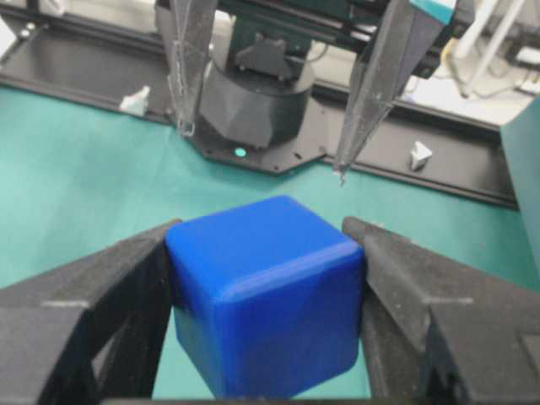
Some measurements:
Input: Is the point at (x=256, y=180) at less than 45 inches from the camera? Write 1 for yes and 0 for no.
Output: 1
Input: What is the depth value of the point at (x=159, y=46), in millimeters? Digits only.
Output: 711
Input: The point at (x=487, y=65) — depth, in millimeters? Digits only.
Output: 1624
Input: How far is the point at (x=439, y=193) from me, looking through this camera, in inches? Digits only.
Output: 26.9
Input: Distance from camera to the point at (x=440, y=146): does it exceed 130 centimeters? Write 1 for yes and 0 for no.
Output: 0
